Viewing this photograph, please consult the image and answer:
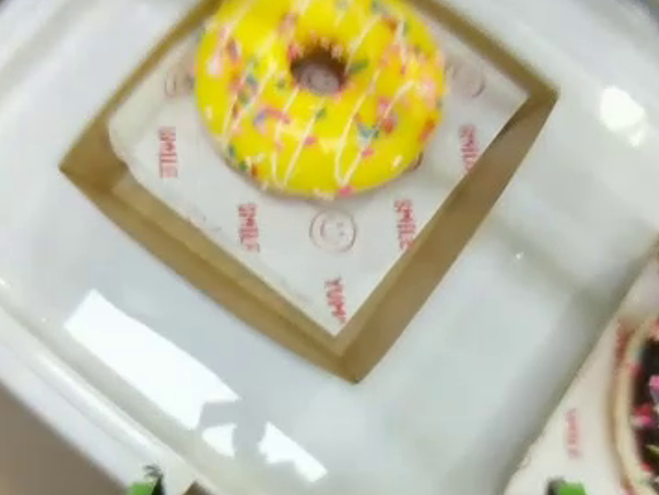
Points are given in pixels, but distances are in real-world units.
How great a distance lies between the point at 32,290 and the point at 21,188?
4.0 centimetres

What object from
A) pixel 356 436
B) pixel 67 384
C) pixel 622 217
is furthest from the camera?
pixel 622 217

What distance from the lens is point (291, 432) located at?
235mm

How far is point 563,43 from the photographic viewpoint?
0.29 metres

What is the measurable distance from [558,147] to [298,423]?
15.8cm

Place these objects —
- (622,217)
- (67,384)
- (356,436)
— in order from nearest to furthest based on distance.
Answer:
(67,384), (356,436), (622,217)

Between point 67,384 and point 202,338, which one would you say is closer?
point 67,384

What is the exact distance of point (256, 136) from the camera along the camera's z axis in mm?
231

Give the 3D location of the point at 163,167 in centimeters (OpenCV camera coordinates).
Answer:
(-6.2, -3.0, 24.6)

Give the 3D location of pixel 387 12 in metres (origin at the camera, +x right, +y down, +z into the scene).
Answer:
(0.022, -0.091, 0.248)

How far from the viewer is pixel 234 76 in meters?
0.23

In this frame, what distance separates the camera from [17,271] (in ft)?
0.76

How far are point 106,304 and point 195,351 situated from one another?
0.04 m

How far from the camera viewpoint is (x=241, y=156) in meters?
0.23

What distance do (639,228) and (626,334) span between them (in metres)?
0.06

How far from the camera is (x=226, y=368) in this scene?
23.8 centimetres

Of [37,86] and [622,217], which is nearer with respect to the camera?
[37,86]

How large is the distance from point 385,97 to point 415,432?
0.403 feet

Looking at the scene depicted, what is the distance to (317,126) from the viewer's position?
0.759 ft

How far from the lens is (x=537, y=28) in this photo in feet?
0.95

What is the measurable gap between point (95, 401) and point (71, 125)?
0.354 ft

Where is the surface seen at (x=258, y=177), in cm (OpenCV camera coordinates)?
(-2.5, -2.5, 23.5)

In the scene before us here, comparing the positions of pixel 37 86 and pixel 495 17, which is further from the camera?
pixel 495 17
